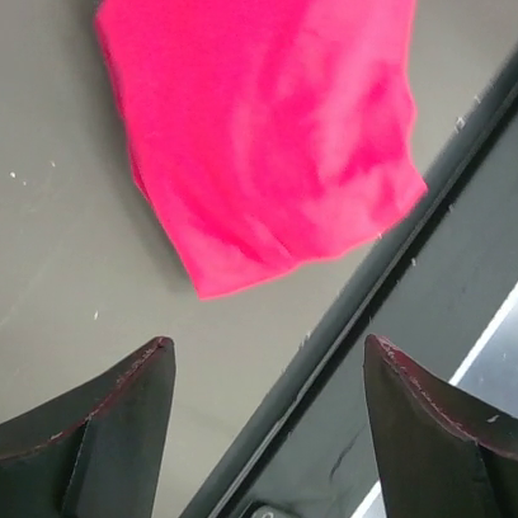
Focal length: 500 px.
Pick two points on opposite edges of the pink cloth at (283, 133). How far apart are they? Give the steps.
Actual size ~ 15.3 cm
Edge pixels: (129, 140), (411, 129)
Size in the image = sqrt((411 - 129)**2 + (140 - 129)**2) = 282 px
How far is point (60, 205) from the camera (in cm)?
27.6
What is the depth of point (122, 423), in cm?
9.8
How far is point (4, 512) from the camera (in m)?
0.056
